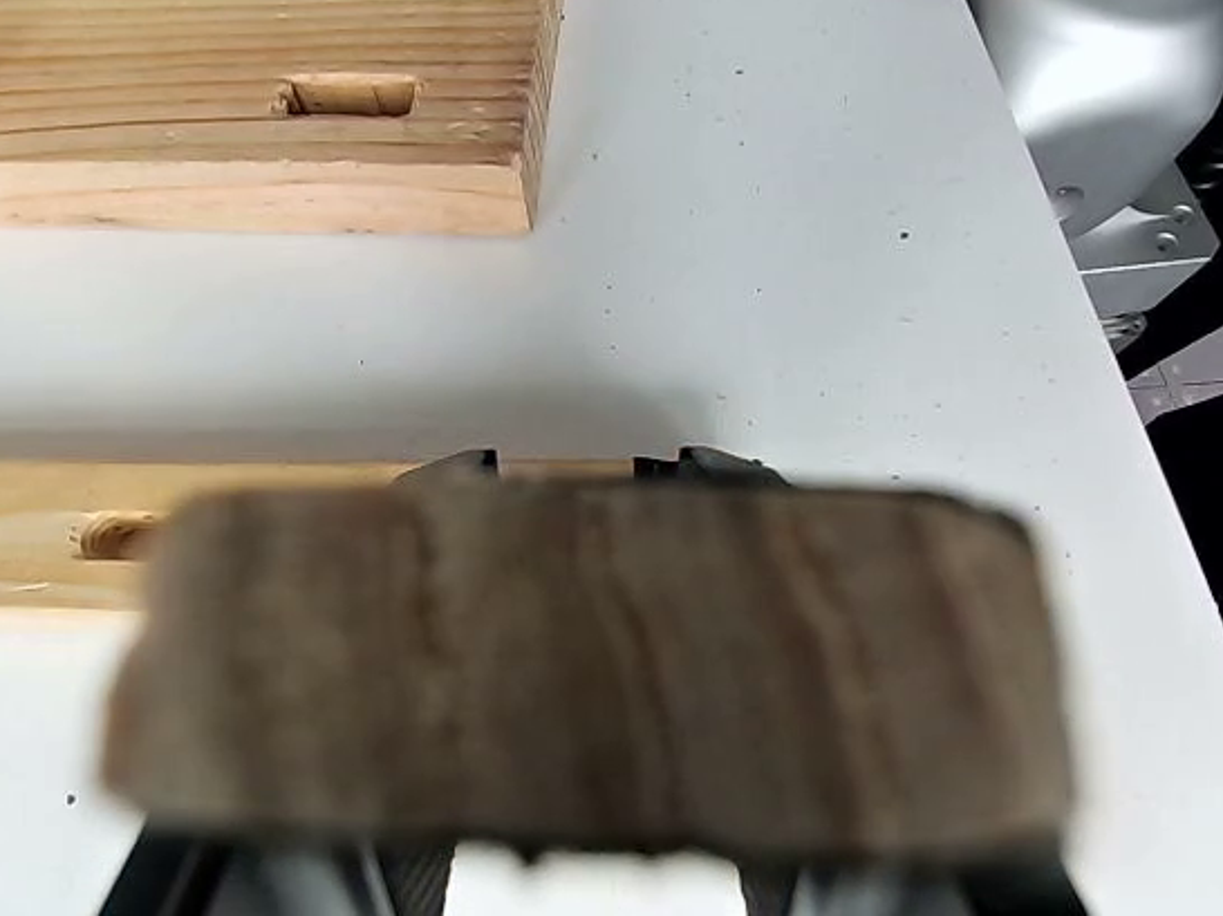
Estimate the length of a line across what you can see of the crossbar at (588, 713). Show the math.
Actual size ≈ 4.0 cm
Edges: (585, 847), (596, 480)
Apparent size = √((596 − 585)² + (847 − 480)²) = 367 px
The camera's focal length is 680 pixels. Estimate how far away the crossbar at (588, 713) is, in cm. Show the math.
Distance = focal length × actual size / apparent size = 680 × 4.0 / 367 = 7.4 cm
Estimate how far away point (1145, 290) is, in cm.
30.9
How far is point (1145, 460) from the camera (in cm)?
15.3
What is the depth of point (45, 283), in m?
0.200
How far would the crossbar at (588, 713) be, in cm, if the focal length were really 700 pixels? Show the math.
Distance = focal length × actual size / apparent size = 700 × 4.0 / 367 = 7.6 cm
